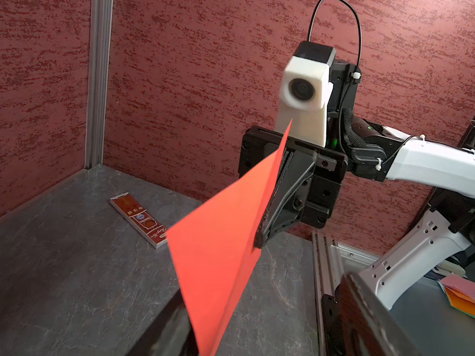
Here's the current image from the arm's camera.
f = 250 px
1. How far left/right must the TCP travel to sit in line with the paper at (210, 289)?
Left by 1.9 cm.
